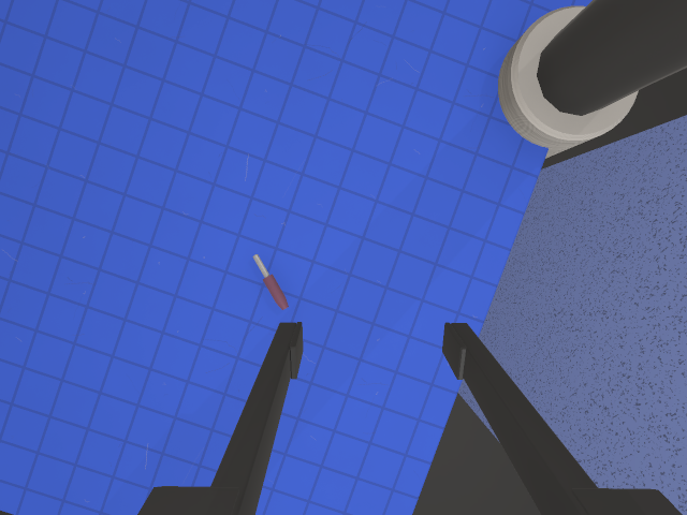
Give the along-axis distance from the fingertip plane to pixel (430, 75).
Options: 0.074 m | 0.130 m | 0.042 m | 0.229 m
0.130 m
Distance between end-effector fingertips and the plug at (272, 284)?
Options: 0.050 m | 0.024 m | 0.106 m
0.106 m
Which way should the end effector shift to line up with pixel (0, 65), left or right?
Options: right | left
left
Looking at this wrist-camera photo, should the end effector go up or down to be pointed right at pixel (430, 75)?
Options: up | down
up
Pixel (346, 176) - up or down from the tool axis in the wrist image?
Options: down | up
up
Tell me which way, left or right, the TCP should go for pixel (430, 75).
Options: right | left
right
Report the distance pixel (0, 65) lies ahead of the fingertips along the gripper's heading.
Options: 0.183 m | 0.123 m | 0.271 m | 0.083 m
0.123 m
